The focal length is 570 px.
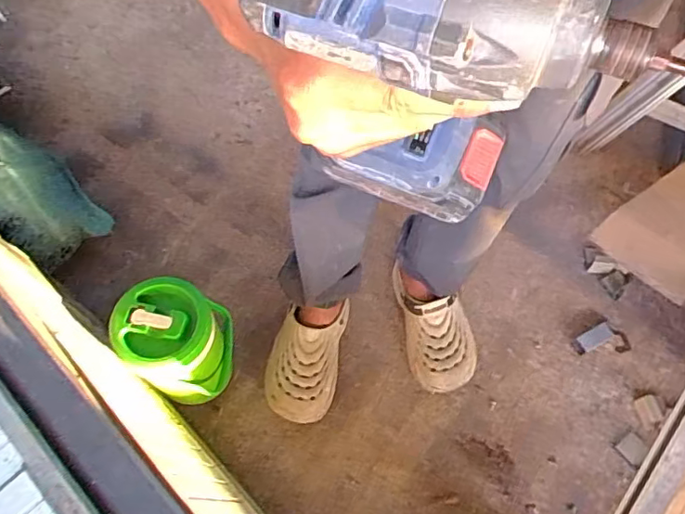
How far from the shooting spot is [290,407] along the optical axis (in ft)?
2.946

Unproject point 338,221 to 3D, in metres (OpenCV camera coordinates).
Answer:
(-0.006, -0.050, 0.791)

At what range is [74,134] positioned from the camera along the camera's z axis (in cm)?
111.8

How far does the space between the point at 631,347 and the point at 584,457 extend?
228 mm

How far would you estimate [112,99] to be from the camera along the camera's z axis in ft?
3.863

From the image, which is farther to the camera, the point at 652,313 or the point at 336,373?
the point at 652,313

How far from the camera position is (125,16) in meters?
1.253

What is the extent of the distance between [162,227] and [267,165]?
24.3 cm

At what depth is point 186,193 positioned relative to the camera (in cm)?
110.7

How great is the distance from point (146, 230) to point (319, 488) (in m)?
0.549

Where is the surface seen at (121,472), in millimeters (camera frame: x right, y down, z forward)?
(-186, 182, 478)

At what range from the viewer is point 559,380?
3.266 ft

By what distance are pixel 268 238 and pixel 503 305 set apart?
1.505ft

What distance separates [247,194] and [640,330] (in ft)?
2.571

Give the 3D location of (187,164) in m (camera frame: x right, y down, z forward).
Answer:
(-0.311, -0.186, 1.142)

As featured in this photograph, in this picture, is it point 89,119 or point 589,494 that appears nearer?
point 589,494

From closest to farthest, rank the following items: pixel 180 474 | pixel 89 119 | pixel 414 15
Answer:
pixel 414 15, pixel 180 474, pixel 89 119

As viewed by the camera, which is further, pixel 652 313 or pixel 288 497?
pixel 652 313

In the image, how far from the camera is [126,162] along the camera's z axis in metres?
1.114

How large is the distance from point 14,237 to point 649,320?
1.102 metres

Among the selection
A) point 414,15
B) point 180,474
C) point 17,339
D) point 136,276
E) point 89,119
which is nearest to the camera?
point 414,15

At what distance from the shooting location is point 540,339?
102.9 centimetres

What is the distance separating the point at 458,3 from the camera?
176 mm
